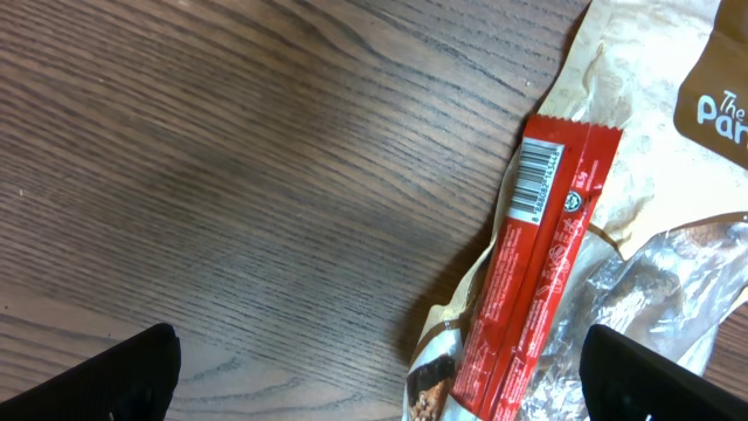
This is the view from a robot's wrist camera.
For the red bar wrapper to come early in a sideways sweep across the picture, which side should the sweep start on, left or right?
right

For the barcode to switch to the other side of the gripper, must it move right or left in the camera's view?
left

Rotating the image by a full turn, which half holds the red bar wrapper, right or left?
right

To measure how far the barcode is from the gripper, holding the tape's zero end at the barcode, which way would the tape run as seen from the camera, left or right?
left

